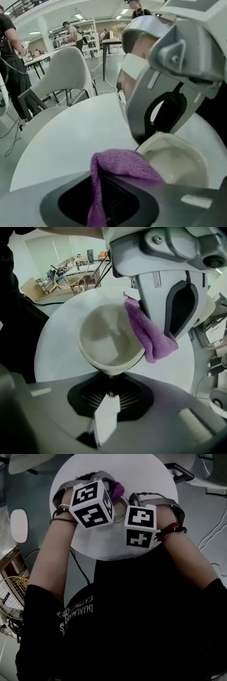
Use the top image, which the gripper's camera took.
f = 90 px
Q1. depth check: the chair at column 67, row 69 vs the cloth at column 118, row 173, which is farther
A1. chair

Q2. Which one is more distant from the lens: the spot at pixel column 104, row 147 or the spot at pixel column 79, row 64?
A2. spot at pixel column 79, row 64

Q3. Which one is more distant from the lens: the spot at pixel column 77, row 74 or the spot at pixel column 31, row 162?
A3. spot at pixel column 77, row 74

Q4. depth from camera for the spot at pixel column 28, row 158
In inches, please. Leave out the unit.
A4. 5.4

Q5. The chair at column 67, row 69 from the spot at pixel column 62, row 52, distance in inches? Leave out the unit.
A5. 4.8

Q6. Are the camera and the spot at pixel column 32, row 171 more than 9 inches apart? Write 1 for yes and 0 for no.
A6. 0

